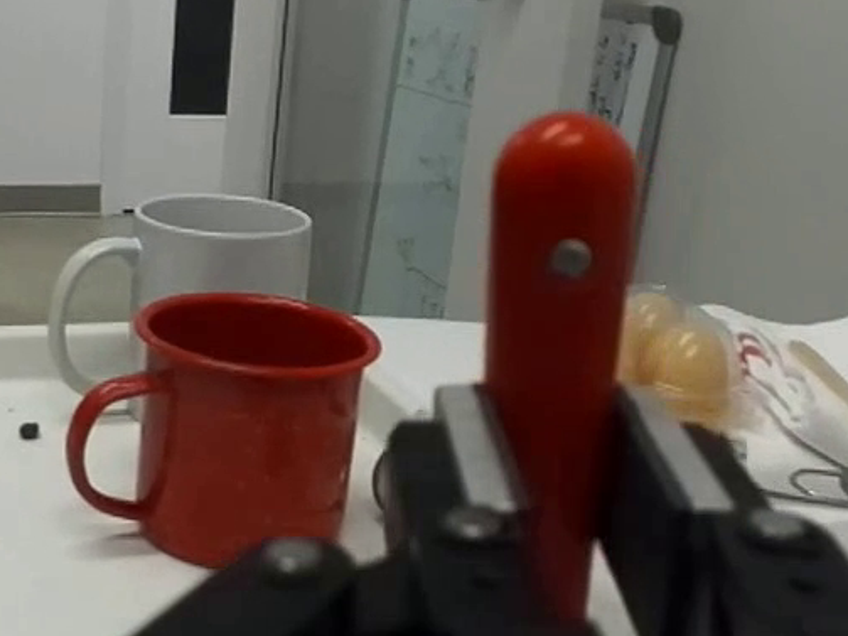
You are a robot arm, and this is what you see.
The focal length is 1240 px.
Prompt: On the screen, to get to the red mug, which vertical direction does the handle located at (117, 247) need to take?
Response: down

Prompt: is a 0.2 m opening between the fingers wide enough for the red mug? Answer yes or no.
Response: yes

Prompt: If we moved the handle instead of the camera, which way sideways would it need to go to be horizontally centred in the photo?
Response: right

